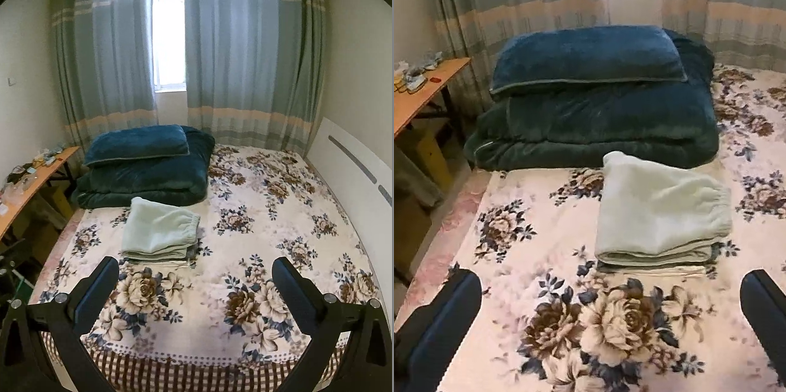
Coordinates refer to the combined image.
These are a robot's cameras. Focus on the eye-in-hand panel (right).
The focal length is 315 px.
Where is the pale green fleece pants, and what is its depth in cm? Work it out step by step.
Pixel: (661, 212)
Endpoints: (660, 265), (670, 166)
Span in pixels = sqrt((670 - 660)^2 + (265 - 166)^2) = 100 px
Physical span ≈ 21.8 cm
Depth = focal length * physical span / span in pixels = 315 * 21.8 / 100 = 68.7 cm
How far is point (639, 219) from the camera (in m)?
0.636
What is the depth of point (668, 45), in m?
1.029
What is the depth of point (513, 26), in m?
1.697
